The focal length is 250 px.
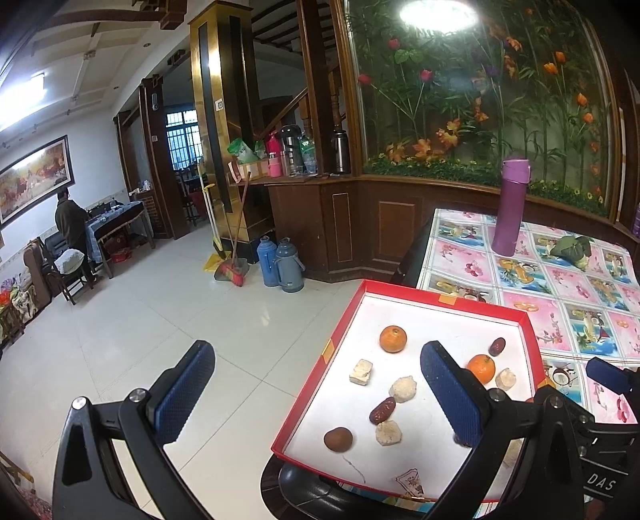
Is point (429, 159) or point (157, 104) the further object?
point (157, 104)

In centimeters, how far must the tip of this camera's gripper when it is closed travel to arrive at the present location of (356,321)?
20.3

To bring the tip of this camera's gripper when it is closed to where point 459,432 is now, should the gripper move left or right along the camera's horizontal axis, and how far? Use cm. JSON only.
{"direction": "right", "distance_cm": 5.1}

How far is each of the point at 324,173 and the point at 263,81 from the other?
418.4 centimetres

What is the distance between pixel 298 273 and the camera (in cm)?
172.7

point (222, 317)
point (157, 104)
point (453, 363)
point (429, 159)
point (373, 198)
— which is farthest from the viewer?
point (157, 104)

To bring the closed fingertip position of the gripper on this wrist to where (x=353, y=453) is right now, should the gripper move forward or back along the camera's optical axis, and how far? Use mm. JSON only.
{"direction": "forward", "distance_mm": 44}

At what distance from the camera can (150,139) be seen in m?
2.46

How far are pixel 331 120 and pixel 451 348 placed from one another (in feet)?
5.54

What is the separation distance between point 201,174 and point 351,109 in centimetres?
147.8

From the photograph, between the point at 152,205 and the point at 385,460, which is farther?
the point at 152,205

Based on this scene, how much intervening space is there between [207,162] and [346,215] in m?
1.40

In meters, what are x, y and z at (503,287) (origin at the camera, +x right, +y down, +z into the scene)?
(0.345, 0.030, 0.363)

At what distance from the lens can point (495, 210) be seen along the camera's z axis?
110.5 cm

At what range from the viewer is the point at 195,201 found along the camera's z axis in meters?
3.46

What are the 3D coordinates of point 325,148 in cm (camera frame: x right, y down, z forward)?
(5.4, -81.3, 149.9)

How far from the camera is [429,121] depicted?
1.13 metres

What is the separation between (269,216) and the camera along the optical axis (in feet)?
7.27

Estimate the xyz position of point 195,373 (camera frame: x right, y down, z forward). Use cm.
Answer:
(-5.1, 4.2, 8.6)

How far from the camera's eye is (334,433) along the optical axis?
0.580ft

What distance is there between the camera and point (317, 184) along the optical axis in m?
1.45

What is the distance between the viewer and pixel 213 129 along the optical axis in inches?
68.27

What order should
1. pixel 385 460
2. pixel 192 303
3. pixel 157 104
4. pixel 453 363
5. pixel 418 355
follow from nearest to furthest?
pixel 453 363 → pixel 385 460 → pixel 418 355 → pixel 192 303 → pixel 157 104

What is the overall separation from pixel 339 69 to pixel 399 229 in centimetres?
109.9

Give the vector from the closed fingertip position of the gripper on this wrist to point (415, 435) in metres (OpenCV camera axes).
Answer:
(0.092, 0.119, 0.050)

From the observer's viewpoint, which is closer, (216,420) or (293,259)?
(216,420)

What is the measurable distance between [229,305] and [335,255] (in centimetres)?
84.6
